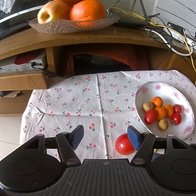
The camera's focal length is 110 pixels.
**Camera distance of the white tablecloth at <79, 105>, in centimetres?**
The white tablecloth at <79, 105> sits about 27 cm away.

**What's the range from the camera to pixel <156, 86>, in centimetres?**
29 cm or so.

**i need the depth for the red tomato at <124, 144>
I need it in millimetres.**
It's roughly 181 mm from the lens.

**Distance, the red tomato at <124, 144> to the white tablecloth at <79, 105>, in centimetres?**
approx 14 cm

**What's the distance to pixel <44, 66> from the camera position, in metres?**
That's 0.31 m.

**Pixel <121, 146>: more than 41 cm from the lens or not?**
No.

